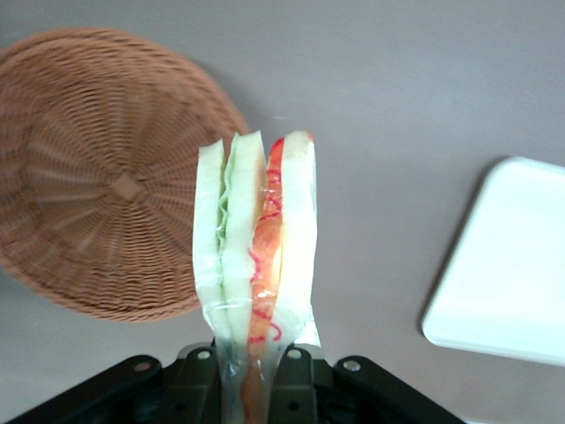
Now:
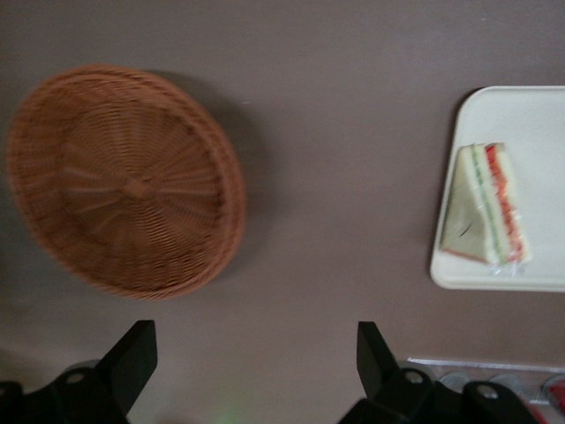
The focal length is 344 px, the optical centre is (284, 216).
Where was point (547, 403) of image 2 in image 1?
out of view
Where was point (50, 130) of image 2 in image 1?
[28, 94]
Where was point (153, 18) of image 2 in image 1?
out of view
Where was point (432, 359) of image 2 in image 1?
hidden
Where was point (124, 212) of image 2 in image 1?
[102, 211]
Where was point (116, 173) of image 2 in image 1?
[104, 164]
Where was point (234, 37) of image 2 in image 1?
[285, 43]
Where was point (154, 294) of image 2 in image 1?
[121, 316]
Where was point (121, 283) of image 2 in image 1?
[80, 296]
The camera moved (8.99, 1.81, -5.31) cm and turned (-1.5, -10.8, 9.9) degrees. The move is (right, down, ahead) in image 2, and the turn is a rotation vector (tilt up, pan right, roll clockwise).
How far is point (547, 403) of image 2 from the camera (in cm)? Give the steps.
Same point in image 1: out of view, so can't triangulate
Depth ≈ 56.0 cm
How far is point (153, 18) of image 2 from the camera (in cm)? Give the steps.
Same point in image 1: out of view, so can't triangulate
Depth ≈ 38.2 cm
